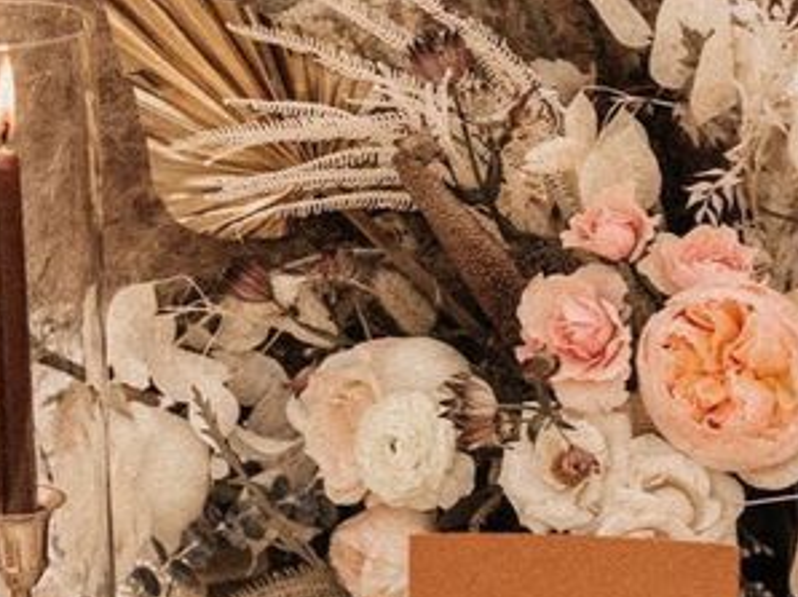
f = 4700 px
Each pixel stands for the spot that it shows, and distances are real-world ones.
How far is the point at 145,459 to the point at 740,282?

0.2 meters

Could you tell me how far apart the burgundy taper candle at 12,314 and the point at 153,555 really are?

0.2 meters

depth from camera for the point at 145,459

1.7 meters

